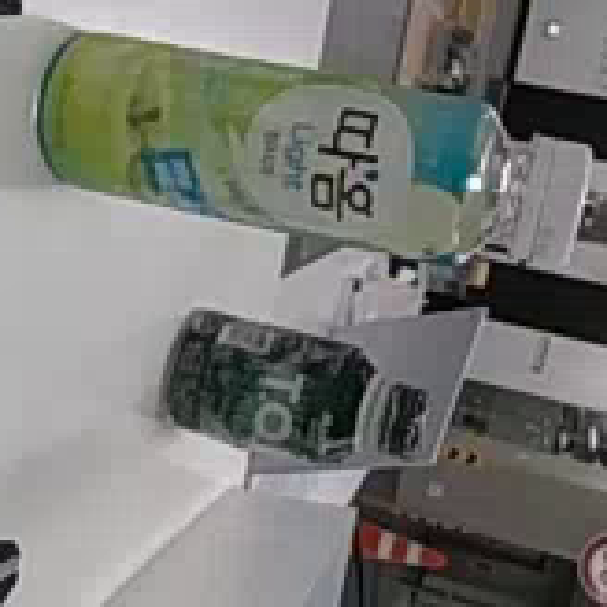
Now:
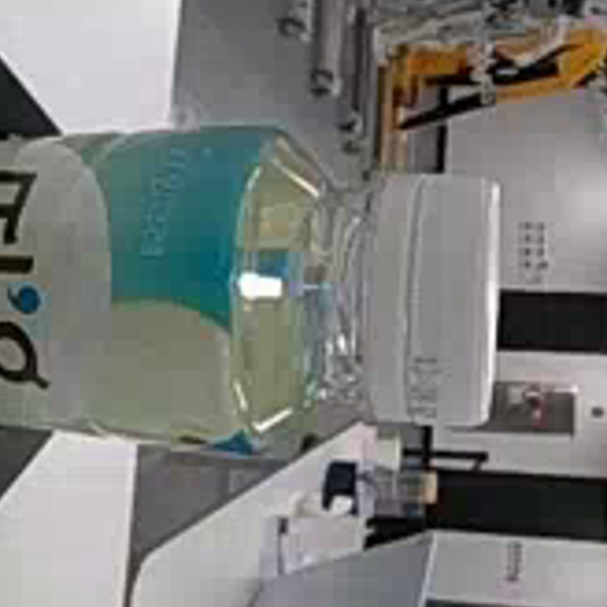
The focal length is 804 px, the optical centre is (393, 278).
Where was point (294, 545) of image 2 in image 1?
[363, 302]
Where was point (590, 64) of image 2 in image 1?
out of view
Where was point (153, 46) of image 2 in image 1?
out of view
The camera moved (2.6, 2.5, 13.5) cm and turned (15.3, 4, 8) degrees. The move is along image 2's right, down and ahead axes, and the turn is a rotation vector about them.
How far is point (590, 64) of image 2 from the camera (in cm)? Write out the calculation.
Same point in image 1: out of view, so can't triangulate
Depth by eye: about 597.3 cm
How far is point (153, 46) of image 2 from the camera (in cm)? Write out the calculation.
Same point in image 1: out of view, so can't triangulate
Depth by eye: about 41.4 cm
